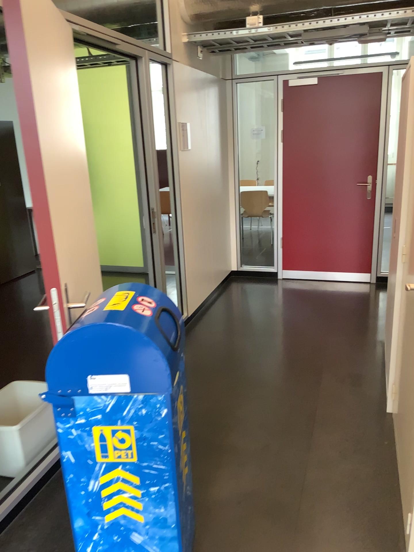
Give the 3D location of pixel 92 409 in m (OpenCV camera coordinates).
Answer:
(-0.35, 0.43, 1.40)

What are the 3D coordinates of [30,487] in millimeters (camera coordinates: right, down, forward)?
(-815, 1008, 2127)

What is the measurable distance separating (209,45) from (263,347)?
254 centimetres

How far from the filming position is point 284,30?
135 inches

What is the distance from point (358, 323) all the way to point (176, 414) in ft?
9.08

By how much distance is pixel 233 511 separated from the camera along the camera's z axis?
2.00 metres

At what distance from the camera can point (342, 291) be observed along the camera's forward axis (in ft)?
15.4

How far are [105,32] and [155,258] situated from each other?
1522 mm

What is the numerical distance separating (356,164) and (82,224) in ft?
11.5

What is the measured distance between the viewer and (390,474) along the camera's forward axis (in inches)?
85.5

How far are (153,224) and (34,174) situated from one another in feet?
6.35

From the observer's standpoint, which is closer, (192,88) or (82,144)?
(82,144)

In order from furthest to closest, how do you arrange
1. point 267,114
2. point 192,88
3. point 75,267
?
point 267,114 > point 192,88 > point 75,267

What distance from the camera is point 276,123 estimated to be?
4.77m

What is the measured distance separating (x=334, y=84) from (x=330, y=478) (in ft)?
12.2

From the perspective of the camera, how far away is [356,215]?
4.81 metres

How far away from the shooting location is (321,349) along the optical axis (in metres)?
3.45

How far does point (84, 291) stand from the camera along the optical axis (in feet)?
6.18

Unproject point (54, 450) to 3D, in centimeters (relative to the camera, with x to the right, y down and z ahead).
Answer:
(-77, 91, 232)

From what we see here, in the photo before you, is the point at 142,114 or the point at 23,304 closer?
the point at 23,304

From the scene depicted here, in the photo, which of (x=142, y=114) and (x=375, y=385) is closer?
(x=375, y=385)

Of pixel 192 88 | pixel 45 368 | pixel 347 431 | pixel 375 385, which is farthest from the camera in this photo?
pixel 192 88

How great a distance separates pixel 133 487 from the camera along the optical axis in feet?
4.83
